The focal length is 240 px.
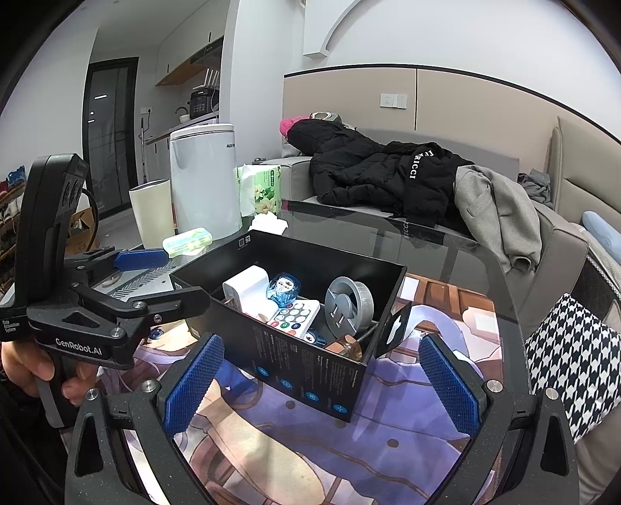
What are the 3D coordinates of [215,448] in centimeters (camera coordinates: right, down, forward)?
(-7.5, 12.6, 12.0)

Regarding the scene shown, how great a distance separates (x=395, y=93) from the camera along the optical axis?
113.5 centimetres

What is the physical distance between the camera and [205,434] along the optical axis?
128mm

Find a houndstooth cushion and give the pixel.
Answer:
(575,357)

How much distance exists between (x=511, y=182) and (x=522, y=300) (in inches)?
16.77

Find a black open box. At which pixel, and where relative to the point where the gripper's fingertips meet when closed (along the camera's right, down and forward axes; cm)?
(311,373), offset (-0.8, 2.7, 0.7)

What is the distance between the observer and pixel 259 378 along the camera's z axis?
0.582ft

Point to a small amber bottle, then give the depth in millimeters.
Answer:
[347,346], 183 millimeters

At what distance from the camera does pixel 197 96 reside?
4.402 ft

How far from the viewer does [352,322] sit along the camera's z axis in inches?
8.16

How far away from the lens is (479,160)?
1.038 metres

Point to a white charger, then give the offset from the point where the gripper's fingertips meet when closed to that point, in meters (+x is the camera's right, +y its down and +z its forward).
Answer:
[248,286], offset (-0.073, -0.020, 0.098)

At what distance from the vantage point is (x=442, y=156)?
2.397 feet

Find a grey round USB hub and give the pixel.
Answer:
(349, 301)

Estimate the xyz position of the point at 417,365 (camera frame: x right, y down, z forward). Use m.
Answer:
(0.087, 0.088, 0.194)

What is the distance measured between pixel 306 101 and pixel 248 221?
1.473 m

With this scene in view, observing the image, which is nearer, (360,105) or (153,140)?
(360,105)

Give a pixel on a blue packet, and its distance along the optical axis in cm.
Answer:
[285, 289], 23.1 cm

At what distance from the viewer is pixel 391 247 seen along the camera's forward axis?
0.421 meters

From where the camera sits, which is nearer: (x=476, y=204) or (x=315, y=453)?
(x=315, y=453)

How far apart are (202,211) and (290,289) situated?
28.6 cm

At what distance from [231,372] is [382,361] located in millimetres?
135

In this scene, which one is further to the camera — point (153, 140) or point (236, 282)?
point (153, 140)
